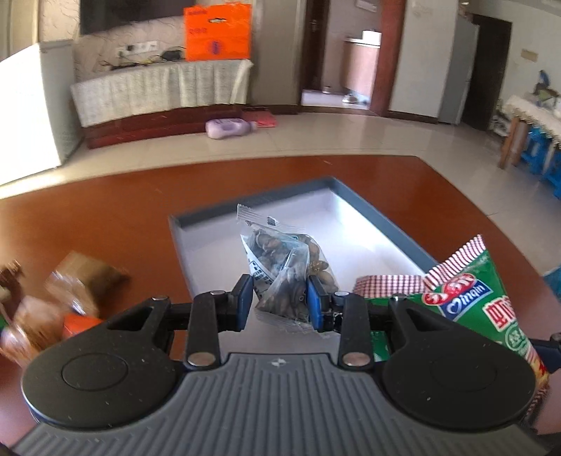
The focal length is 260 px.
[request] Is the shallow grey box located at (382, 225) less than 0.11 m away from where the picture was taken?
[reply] No.
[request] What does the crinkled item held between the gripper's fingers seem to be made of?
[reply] It seems to be made of thin, shiny, see-through plastic.
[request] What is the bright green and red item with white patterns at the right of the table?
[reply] A colourful packet or bag
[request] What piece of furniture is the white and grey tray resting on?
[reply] A brown table
